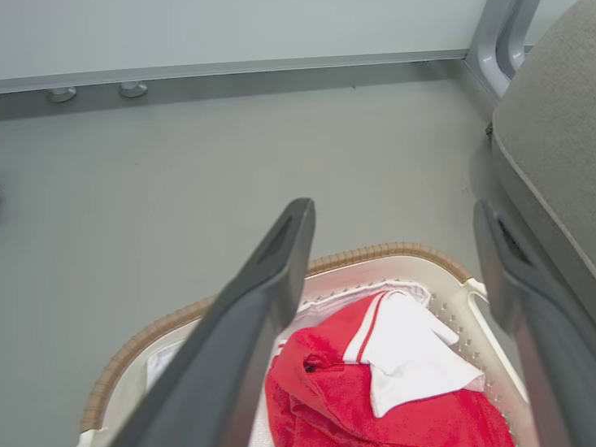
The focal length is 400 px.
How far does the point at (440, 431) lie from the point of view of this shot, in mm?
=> approximately 293 mm
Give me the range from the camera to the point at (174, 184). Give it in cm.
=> approximately 56.0 cm
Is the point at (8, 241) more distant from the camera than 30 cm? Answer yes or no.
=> yes
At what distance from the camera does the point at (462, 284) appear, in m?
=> approximately 0.325 m
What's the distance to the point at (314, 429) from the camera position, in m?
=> approximately 0.319 m
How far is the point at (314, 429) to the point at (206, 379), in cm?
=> approximately 28.5 cm
